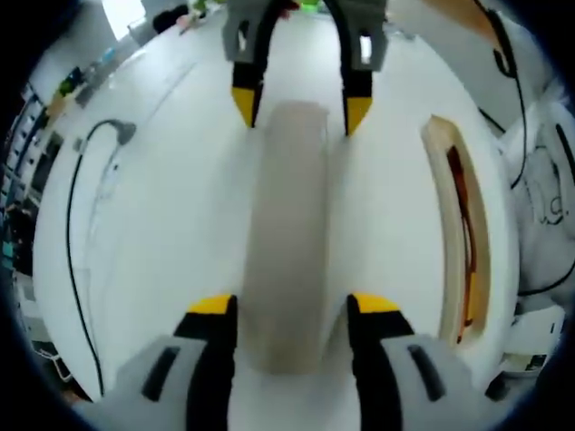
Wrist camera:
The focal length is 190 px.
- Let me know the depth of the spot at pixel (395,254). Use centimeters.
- 12.7 cm
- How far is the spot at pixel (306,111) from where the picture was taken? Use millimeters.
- 170 mm
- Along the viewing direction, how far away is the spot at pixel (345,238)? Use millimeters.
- 133 mm
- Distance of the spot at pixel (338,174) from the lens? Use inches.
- 5.8 in
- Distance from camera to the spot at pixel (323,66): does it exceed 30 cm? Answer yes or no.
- no
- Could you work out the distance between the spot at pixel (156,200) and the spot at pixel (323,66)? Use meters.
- 0.263 m
